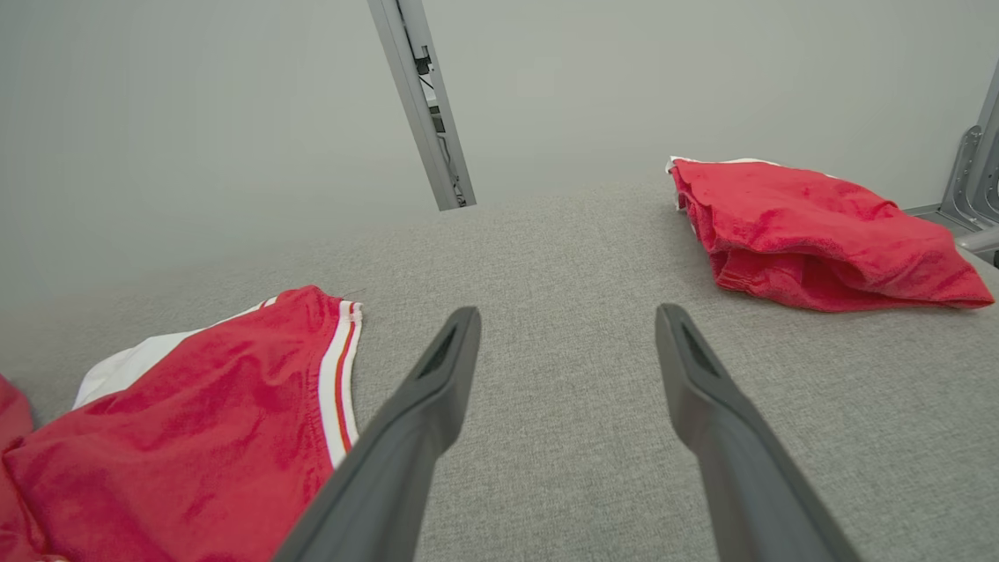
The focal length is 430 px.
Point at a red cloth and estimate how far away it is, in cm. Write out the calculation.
Location: (814, 246)
Opposite edges: (690, 219), (973, 268)
Size in pixels = √((973 - 690)² + (268 - 219)²) = 287 px
Physical size ≈ 15.1 cm
Distance = focal length × physical size / size in pixels = 430 × 15.1 / 287 = 22.6 cm
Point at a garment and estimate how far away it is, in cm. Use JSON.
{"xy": [176, 472], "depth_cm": 18.0}
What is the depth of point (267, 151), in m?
0.66
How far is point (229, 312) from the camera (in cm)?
32.5
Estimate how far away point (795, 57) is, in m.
0.70
